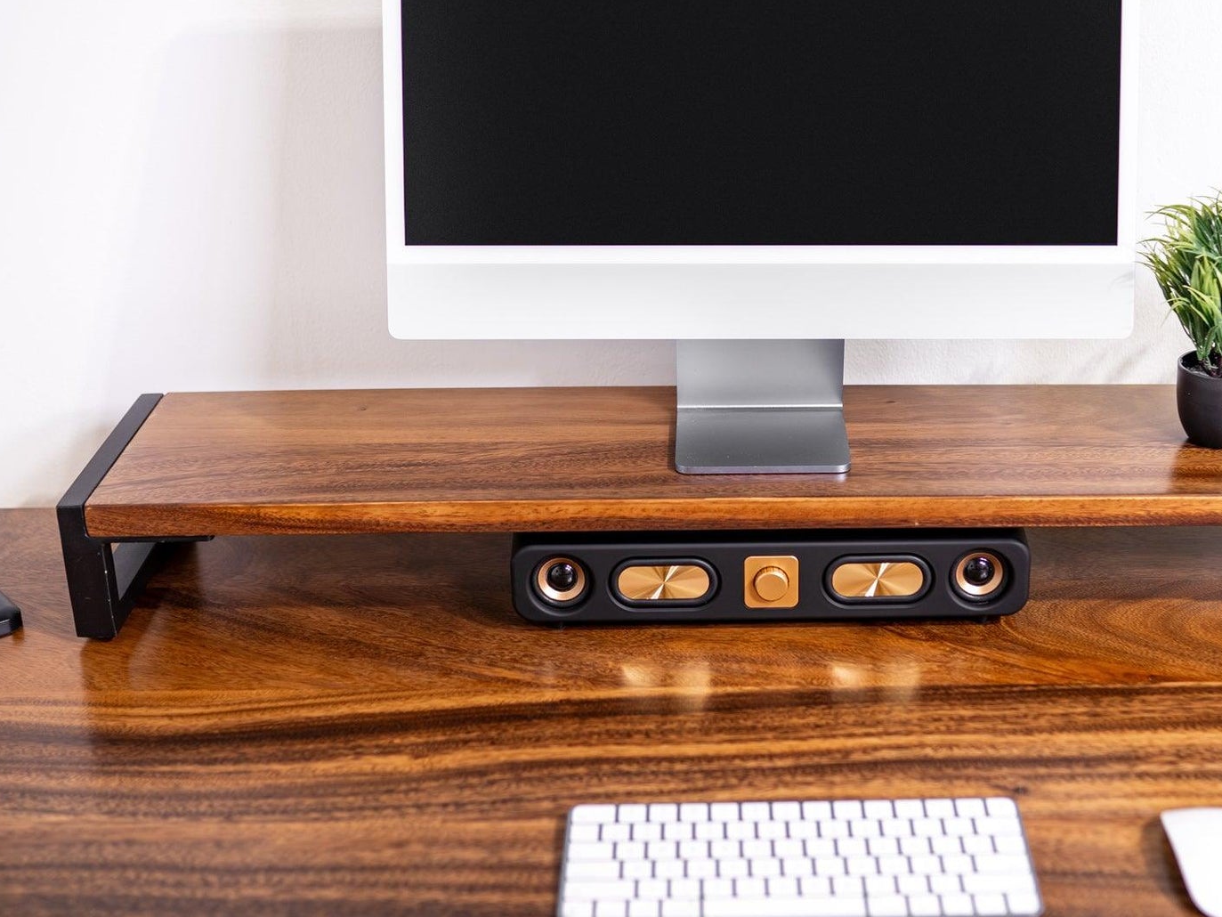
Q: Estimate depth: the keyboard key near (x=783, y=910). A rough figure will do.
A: Around 1.2 m.
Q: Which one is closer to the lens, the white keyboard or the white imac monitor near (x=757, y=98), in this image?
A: The white keyboard.
